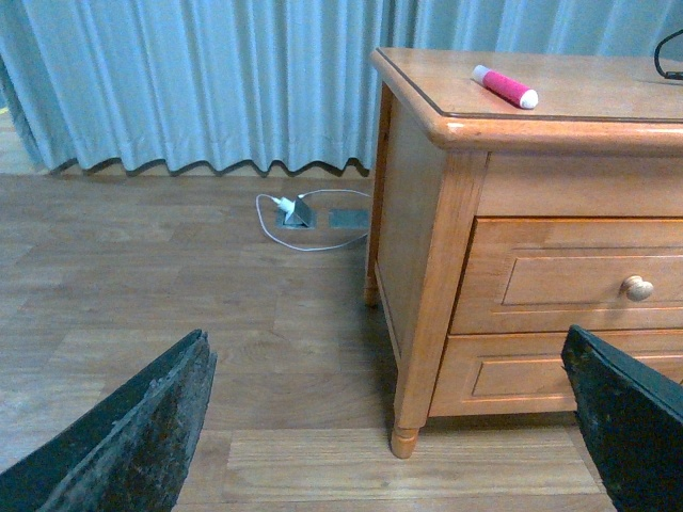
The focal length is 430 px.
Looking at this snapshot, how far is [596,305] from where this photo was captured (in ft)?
1.56

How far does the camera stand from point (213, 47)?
4.240ft

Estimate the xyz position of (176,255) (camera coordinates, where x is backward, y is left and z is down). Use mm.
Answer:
(-1084, 419, -17)

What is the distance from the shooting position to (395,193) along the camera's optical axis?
0.61 meters

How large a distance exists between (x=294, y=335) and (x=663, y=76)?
71.0 centimetres

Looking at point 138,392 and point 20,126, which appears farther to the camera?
point 20,126

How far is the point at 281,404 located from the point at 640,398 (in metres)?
0.70

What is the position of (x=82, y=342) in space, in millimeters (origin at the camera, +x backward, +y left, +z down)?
(-833, 509, 159)

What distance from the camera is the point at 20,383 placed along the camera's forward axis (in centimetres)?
74.9

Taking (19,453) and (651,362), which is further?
(19,453)

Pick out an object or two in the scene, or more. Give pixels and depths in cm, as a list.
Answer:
- wooden floor [161,277]: 100.9 cm

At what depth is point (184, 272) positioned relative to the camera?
102.8 centimetres

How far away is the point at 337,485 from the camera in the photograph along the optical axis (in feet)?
2.01

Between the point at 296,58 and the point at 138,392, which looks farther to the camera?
the point at 296,58

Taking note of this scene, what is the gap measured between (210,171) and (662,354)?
1.40 meters

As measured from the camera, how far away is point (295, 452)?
0.65 m

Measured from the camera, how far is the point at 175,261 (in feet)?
3.49

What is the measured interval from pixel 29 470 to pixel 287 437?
26.09 inches
